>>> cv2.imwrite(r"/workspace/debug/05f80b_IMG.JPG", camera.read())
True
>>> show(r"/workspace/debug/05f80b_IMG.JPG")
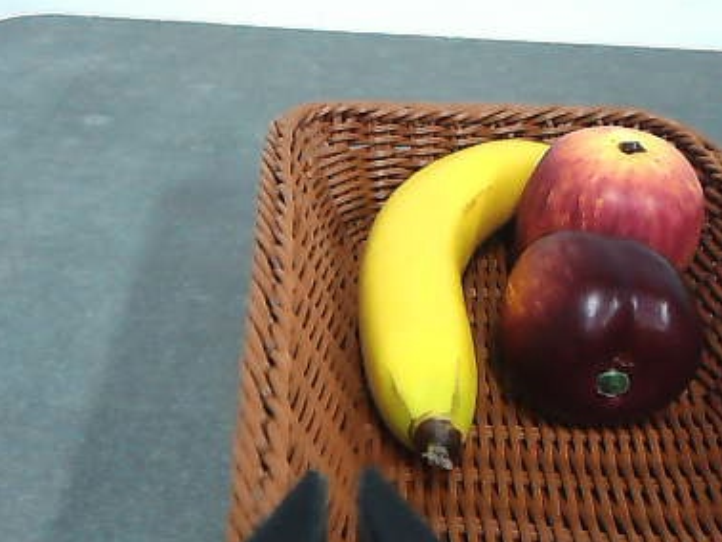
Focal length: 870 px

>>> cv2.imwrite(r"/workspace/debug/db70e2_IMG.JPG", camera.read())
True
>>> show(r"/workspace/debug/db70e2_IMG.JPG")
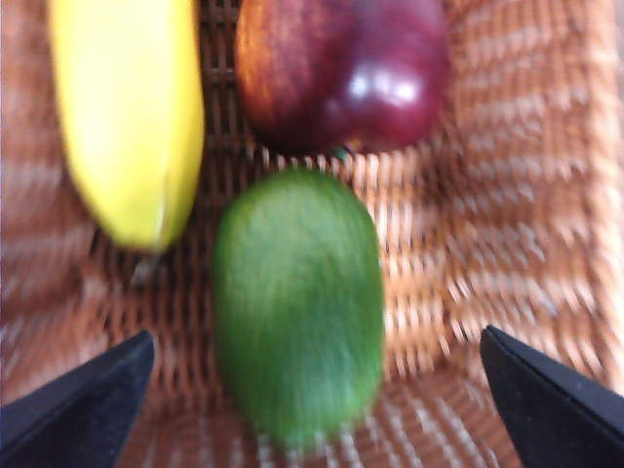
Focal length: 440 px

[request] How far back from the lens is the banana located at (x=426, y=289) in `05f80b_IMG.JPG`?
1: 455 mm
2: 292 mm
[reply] 2
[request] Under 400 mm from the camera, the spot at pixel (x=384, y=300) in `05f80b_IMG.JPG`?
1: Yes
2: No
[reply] 1
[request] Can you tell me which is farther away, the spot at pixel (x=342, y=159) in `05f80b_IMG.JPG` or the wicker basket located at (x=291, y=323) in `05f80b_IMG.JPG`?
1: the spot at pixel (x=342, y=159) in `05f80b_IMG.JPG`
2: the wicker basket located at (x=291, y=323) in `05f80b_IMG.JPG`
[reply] 1
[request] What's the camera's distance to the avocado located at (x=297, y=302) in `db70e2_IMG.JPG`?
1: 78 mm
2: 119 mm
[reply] 2
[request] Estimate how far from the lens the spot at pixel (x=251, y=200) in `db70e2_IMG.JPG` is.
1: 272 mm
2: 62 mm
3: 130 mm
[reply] 3
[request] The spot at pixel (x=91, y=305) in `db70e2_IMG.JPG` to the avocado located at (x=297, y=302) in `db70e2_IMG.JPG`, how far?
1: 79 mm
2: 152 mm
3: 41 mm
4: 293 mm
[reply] 1
